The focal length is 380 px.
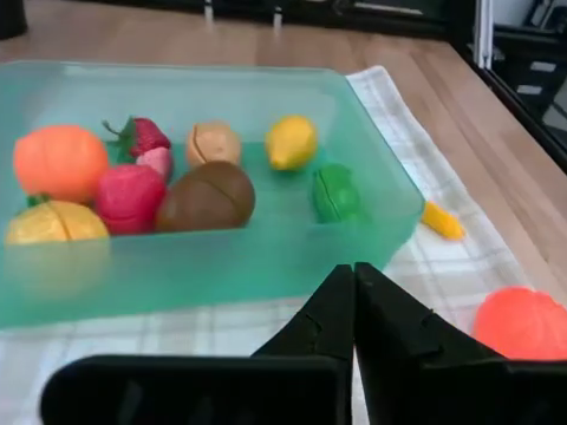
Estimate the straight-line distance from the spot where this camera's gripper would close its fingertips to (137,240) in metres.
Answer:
0.104

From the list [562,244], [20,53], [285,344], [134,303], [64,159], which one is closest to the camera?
[285,344]

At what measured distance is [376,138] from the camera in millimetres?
260

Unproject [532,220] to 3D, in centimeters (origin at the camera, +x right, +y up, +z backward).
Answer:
(21.5, -0.7, -31.5)

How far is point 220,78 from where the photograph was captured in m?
0.323

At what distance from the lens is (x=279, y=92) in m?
0.334

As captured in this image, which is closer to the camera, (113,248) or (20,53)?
(113,248)

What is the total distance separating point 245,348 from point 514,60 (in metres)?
0.722

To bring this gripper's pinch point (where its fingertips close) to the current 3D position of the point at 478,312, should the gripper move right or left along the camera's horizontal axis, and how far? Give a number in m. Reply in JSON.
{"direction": "right", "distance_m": 0.100}

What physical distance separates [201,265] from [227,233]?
2.8cm

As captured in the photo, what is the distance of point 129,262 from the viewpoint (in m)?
0.184

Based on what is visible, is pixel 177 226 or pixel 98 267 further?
pixel 177 226

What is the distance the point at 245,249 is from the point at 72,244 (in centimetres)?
7.5

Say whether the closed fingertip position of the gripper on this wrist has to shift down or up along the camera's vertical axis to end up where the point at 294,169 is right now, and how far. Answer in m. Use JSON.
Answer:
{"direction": "up", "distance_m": 0.055}

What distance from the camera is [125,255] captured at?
0.179 meters

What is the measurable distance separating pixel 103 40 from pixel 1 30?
0.348 ft

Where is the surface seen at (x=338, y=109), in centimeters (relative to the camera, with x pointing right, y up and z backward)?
(4.8, 8.9, -32.8)

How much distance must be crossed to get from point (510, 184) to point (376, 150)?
0.180 metres

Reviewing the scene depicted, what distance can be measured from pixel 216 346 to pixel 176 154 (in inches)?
6.94

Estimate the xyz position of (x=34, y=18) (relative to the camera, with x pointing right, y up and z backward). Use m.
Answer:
(-0.335, 0.263, -0.539)

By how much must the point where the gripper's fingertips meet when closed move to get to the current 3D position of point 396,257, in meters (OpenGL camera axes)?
(0.062, -0.012, -0.156)

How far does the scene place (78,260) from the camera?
6.97 inches

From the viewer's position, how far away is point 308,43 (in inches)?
22.63

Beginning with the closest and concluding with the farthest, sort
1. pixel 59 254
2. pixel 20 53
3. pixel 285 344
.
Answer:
pixel 285 344, pixel 59 254, pixel 20 53

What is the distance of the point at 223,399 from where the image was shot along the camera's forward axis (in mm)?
36

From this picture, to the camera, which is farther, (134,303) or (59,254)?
(134,303)

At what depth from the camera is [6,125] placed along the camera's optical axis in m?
0.269
